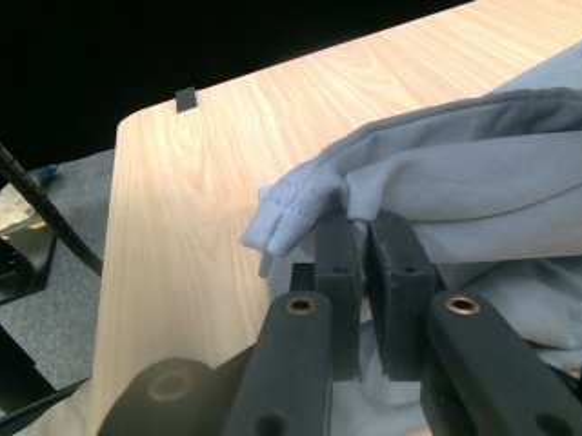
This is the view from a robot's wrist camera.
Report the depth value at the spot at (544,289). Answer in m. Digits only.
0.166
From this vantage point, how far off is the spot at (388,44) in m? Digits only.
0.403
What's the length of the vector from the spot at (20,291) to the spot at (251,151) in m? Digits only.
1.252
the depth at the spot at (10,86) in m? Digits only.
1.249
